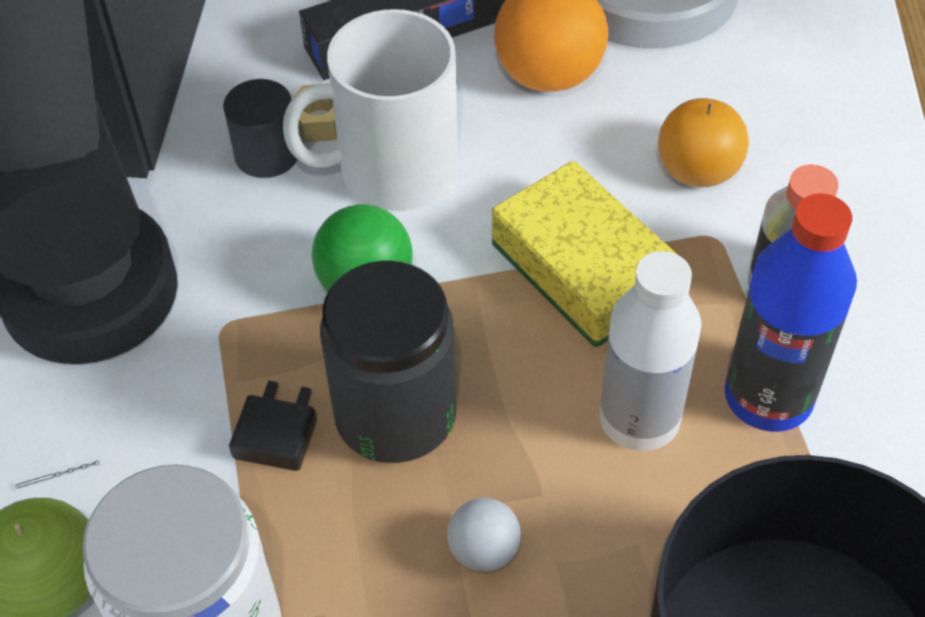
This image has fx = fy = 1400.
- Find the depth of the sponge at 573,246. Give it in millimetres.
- Roughly 918 millimeters.
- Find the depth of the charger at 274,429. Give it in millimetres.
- Roughly 863 millimeters.
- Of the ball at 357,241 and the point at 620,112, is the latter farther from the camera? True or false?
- True.
